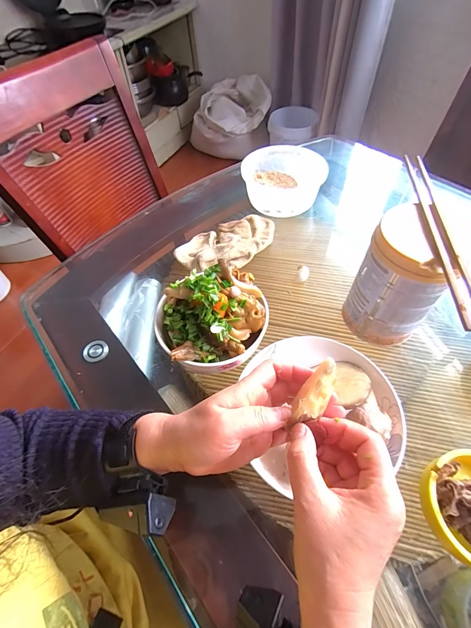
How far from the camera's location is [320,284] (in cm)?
57.8

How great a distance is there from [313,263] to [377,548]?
497 millimetres

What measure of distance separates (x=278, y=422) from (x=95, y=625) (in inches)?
12.57

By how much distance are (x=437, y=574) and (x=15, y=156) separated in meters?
0.95

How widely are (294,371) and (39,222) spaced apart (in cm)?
63.2

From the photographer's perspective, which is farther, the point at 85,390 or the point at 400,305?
the point at 85,390

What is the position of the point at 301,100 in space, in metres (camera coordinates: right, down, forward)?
(0.382, -1.240, 1.728)

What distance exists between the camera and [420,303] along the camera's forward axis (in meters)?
0.33

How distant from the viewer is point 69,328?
0.47 meters

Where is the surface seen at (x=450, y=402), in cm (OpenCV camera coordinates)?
(32.4, 13.3, 44.9)

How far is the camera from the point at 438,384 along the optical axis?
1.506 feet

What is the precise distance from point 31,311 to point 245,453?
1.365ft

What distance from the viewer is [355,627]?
0.18 metres

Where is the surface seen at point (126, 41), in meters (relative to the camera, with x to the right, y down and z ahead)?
(-0.553, -1.391, 1.518)

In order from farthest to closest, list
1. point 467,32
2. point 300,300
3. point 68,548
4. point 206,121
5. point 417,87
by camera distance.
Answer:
point 206,121 → point 417,87 → point 467,32 → point 300,300 → point 68,548

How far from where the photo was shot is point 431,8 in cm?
118.6

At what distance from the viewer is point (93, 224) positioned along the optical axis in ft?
2.49

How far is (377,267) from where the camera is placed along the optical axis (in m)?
0.34

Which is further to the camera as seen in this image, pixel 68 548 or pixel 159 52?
pixel 159 52

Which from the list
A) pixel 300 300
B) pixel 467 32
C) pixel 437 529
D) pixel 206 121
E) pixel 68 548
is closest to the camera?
pixel 437 529

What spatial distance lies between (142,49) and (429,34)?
4.920 feet

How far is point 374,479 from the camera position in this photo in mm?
203
